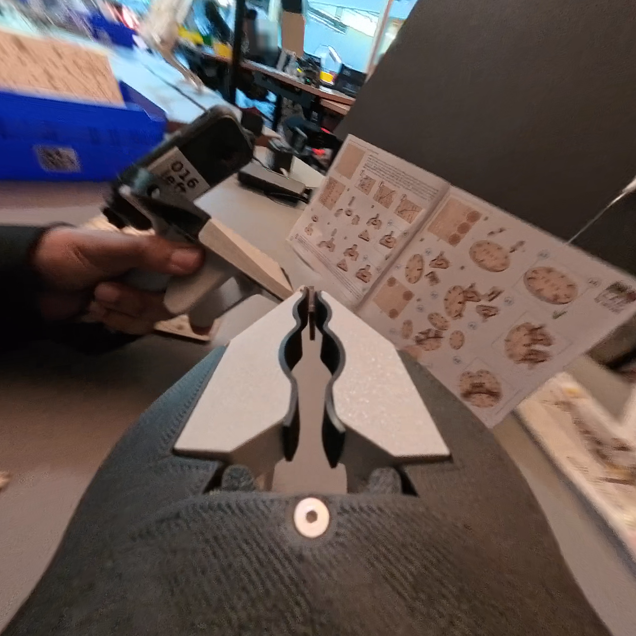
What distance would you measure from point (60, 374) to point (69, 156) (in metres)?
0.35

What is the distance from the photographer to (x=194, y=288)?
16.3cm

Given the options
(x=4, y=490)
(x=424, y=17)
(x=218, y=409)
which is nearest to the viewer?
(x=218, y=409)

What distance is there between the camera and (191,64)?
140.00 inches

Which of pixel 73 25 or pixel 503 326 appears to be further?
pixel 73 25

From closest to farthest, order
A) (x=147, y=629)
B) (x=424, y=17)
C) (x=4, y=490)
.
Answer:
1. (x=147, y=629)
2. (x=4, y=490)
3. (x=424, y=17)

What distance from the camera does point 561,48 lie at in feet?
0.89

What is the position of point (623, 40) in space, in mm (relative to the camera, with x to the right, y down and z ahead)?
(253, -231, 245)

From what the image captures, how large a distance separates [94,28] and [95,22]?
0.083 feet

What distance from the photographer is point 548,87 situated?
0.896 feet

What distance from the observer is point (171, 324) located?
0.26 metres

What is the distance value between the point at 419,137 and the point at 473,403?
11.98 inches

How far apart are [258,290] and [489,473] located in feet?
0.50

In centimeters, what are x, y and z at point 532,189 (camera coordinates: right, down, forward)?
(19.9, -12.0, 27.3)

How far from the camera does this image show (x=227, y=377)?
8.3cm

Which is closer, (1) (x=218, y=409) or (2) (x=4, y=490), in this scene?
(1) (x=218, y=409)

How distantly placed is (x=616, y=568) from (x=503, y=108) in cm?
40.7

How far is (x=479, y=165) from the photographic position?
30.2 cm

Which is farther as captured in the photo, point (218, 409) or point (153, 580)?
point (218, 409)

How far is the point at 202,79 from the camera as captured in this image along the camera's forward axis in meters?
3.57

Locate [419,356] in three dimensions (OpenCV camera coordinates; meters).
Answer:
(0.108, 0.041, 0.309)

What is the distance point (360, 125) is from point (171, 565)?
472mm

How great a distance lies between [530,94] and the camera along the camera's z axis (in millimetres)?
281
